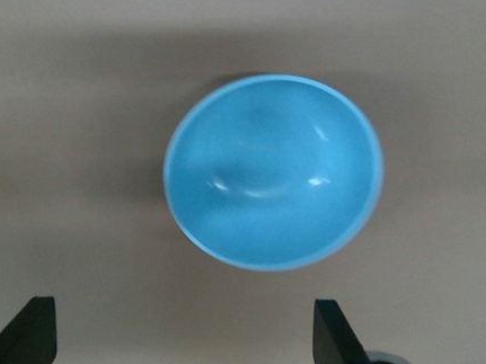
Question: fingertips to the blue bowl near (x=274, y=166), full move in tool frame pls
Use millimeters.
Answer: Right by 53 mm, up by 32 mm and forward by 155 mm.

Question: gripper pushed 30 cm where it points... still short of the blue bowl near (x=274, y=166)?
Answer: No.

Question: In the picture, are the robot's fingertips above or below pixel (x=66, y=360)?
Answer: Above.

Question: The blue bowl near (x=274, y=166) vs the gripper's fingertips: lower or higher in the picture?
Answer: Higher.

